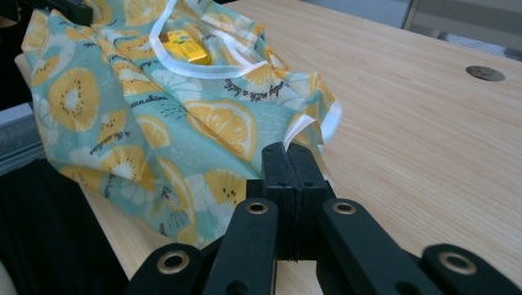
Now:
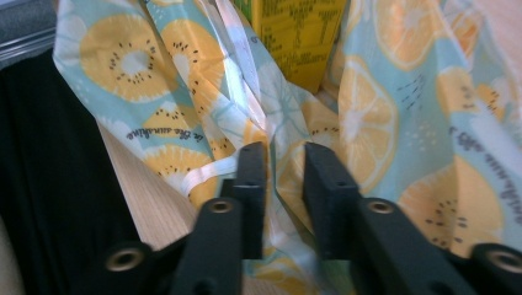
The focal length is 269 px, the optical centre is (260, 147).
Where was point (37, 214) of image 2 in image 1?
[23, 282]
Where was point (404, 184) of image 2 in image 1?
hidden
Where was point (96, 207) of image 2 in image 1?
[75, 268]
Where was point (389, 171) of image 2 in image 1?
hidden
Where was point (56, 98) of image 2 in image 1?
[41, 194]
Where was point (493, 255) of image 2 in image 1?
on the gripper
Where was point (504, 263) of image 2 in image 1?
on the gripper
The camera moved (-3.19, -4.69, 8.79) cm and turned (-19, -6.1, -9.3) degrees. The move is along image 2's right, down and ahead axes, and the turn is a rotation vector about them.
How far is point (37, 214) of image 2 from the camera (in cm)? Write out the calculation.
Same point in image 1: (23, 282)
Lens distortion: small
With the camera's turn undone = (23, 282) rotated by (19, 6.1, 9.3) degrees = (76, 147)
Parallax in y = 147 - 214 = -67 px
Pixels from centre = 147 - 147 = 0 px
Depth = (focal length * move down - pixels from centre * move ahead) / parallax = (269 * (-4.69) - 0 * 8.79) / (-67) = (-1261.61 - 0) / (-67) = -1261.61 / (-67) = 18.8 cm
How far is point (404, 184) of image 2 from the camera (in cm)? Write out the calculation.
Same point in image 1: hidden, so can't triangulate
Depth ≈ 10.7 cm
